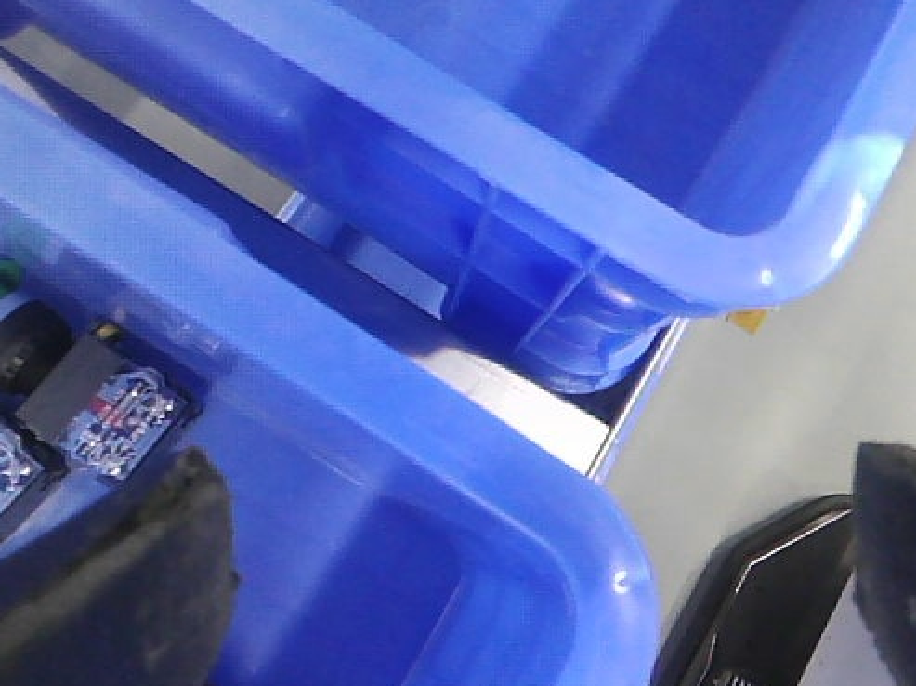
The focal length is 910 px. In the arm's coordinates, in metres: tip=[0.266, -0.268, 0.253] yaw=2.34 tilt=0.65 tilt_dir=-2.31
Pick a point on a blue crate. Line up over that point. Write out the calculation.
Blue crate: pixel (619, 119)
Where the gripper would land: (536, 570)
Error right in the image ≈ 0.027 m
Error up in the image ≈ 0.174 m
Image right, in the arm's axes = (cos(yaw), sin(yaw)) = (cos(2.34), sin(2.34)) = (-0.696, 0.718)
Image up, in the arm's axes = (-sin(yaw), cos(yaw)) = (-0.718, -0.696)
Move = error right * image right + error up * image up = 0.027 * (-0.696, 0.718) + 0.174 * (-0.718, -0.696) = (-0.144, -0.102) m
Goal = tip + move = (0.266, -0.268) + (-0.144, -0.102) = (0.122, -0.370) m
Distance to move = sqrt((-0.144)^2 + (-0.102)^2) = 0.176 m
Lined up to begin with (within 0.02 m)? 0.176 >= 0.02, so no
